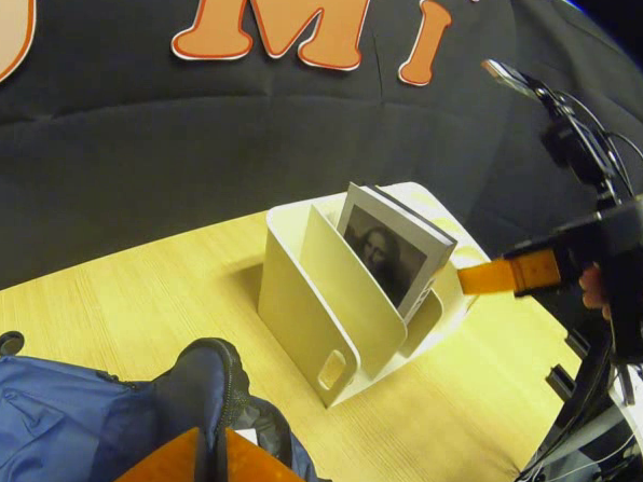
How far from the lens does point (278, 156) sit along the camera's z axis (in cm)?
67.8

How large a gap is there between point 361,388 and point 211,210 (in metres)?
0.473

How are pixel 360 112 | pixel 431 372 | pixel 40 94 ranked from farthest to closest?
pixel 360 112, pixel 431 372, pixel 40 94

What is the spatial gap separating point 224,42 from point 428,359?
2.110ft

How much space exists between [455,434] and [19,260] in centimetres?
80.8

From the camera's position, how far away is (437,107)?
73.0cm

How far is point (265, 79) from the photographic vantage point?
512mm

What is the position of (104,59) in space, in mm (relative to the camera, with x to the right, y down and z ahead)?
(-240, -282, 323)

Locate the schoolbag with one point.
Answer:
[31, 438]

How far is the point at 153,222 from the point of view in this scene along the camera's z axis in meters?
0.592

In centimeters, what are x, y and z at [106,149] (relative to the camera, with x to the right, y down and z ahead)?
(-30.0, -16.9, 42.4)

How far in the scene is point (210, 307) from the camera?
1.770 feet

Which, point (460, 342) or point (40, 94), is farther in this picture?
point (460, 342)

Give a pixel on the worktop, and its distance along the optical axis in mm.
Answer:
(118, 303), 489 mm

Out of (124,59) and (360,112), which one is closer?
(124,59)

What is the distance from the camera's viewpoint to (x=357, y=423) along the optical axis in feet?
1.405

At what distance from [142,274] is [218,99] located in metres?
0.374

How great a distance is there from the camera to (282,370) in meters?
0.478

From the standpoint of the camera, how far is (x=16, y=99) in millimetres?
274
